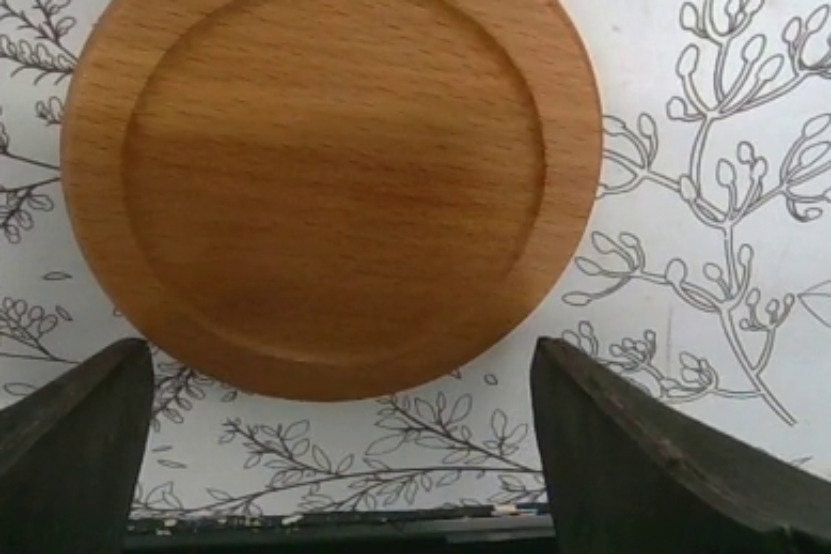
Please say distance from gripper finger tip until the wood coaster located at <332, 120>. Roughly 4.3 centimeters.
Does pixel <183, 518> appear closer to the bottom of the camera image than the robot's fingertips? Yes.
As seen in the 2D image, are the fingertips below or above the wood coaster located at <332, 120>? Below.
